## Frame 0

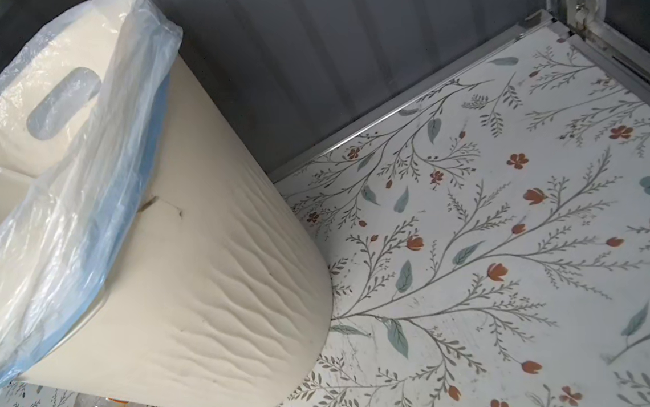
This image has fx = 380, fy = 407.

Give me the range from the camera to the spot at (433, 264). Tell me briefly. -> The spot at (433, 264) sits about 38.2 cm away.
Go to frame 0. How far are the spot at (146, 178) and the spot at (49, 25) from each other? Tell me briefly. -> They're about 22.7 cm apart.
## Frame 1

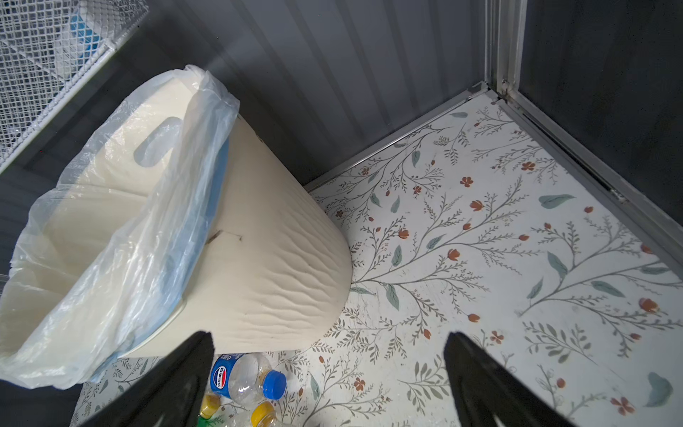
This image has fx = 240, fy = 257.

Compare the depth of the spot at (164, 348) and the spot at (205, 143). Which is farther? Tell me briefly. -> The spot at (164, 348) lies farther out.
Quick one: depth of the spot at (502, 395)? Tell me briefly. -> It's roughly 6.7 cm from the lens.
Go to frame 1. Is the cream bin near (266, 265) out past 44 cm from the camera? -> no
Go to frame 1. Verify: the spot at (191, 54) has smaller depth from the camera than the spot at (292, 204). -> no
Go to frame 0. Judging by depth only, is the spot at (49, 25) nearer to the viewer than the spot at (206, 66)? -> yes
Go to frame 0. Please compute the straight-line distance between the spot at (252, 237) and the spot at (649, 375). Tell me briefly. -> Just about 27.1 cm.
